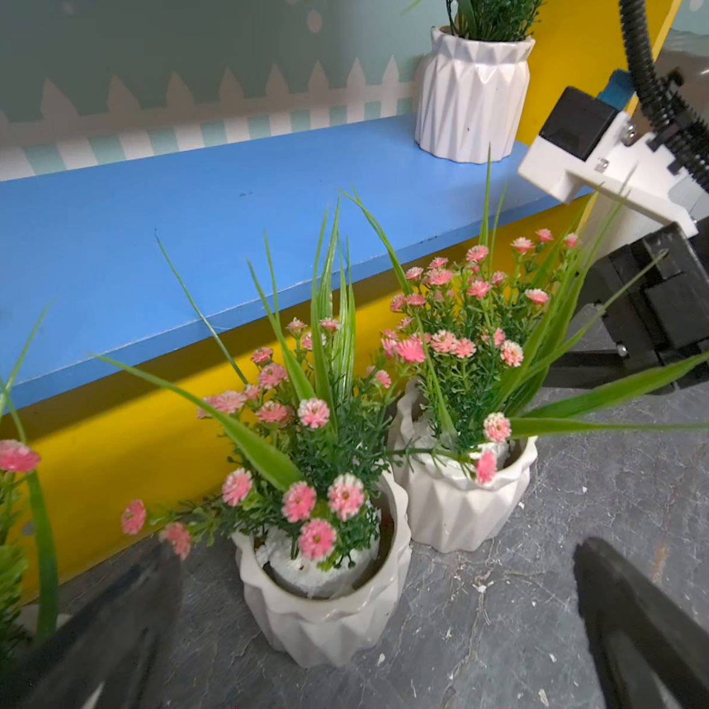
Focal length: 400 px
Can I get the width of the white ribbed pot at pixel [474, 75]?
approximately 8.6 centimeters
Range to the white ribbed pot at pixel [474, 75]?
approximately 30.3 centimeters
